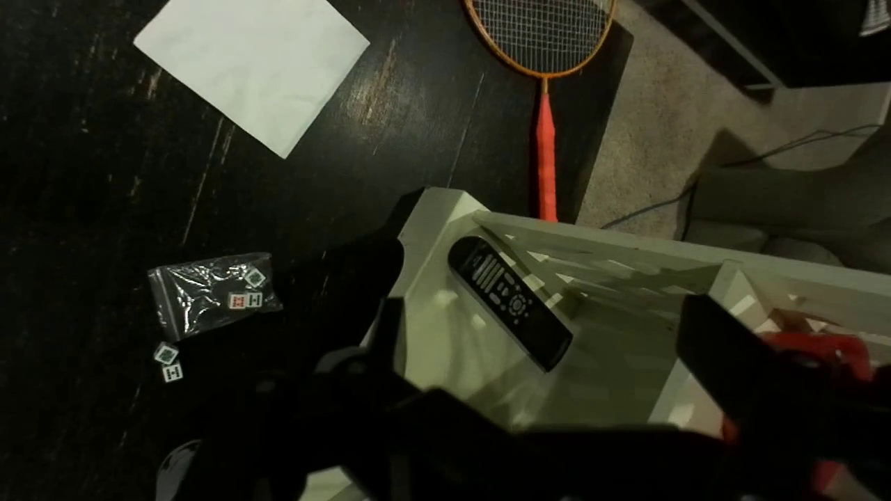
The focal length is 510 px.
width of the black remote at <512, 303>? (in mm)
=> 57 mm
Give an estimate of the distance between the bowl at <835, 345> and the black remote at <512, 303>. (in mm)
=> 328 mm
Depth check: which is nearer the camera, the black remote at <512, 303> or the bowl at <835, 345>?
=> the bowl
